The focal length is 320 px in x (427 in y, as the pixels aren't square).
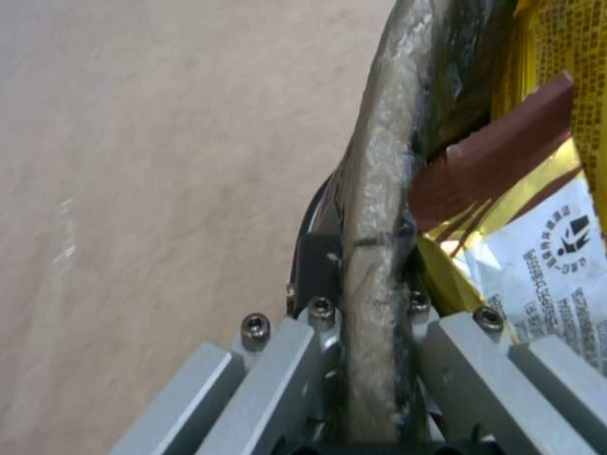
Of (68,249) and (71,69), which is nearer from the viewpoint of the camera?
(68,249)

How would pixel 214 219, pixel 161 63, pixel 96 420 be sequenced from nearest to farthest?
pixel 96 420, pixel 214 219, pixel 161 63

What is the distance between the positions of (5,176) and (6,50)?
1.105ft

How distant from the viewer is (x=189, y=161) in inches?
22.57

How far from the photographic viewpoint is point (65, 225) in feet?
1.785

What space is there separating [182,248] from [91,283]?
0.472 ft

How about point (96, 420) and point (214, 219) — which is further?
point (214, 219)

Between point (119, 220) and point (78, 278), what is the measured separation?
3.53 inches

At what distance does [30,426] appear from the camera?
41.9 cm

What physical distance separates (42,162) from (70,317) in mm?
282

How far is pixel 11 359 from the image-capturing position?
1.501ft

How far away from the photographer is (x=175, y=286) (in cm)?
47.5

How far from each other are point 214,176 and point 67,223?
25.8cm

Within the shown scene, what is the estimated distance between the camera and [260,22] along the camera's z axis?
727mm

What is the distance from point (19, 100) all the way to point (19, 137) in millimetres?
94

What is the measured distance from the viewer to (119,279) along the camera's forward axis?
0.491 meters

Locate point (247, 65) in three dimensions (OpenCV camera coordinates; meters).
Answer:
(-0.115, -0.251, 0.669)

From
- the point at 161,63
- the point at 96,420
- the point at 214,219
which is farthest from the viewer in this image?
the point at 161,63

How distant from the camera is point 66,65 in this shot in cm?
73.0

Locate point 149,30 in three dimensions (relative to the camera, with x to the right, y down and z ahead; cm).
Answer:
(-36.0, -34.7, 75.6)

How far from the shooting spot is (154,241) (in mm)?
511

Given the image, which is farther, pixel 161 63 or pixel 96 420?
pixel 161 63

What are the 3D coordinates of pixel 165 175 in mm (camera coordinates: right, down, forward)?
(-241, -68, 566)
